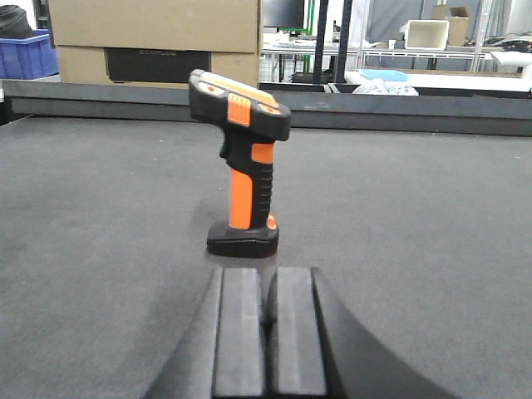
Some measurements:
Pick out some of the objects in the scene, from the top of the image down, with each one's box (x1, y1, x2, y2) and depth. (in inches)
1. cardboard box: [49, 0, 262, 53]; 37.2 in
2. black bag: [0, 5, 34, 39]; 66.9 in
3. blue plastic crate: [0, 29, 59, 80]; 66.2 in
4. cardboard box: [57, 46, 259, 88]; 38.5 in
5. orange black handheld scanner: [190, 70, 291, 258]; 14.9 in

